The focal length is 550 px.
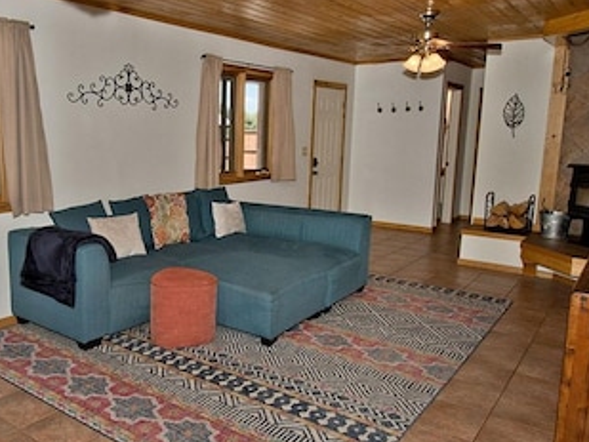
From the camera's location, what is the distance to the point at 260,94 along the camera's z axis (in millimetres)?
6624

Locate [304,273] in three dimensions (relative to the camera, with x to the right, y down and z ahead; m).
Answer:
(0.04, 0.38, 4.16)

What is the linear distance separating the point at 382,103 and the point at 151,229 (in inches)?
193

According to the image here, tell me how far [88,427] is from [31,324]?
1.50 m

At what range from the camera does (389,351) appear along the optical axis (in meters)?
3.93

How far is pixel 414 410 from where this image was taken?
3170 mm

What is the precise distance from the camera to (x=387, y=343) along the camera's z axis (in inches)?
160

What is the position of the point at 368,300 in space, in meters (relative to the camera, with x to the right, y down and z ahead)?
(0.59, 0.67, 5.01)

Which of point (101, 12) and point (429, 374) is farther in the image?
point (101, 12)

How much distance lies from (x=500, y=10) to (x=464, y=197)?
487cm

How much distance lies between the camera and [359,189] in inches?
342

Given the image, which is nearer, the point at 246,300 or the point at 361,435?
the point at 361,435

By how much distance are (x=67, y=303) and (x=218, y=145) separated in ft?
8.91

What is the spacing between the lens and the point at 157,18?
189 inches

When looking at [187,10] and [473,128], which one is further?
[473,128]

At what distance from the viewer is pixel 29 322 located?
12.4 feet

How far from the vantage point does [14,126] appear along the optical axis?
3.53 metres

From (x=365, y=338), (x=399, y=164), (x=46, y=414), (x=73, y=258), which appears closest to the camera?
(x=46, y=414)

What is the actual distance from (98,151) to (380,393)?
283 centimetres

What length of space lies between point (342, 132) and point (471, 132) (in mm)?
2418

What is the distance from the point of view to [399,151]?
27.4 ft

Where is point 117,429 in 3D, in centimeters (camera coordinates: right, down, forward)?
(-88, 104, 264)

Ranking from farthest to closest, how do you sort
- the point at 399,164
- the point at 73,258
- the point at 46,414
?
the point at 399,164
the point at 73,258
the point at 46,414
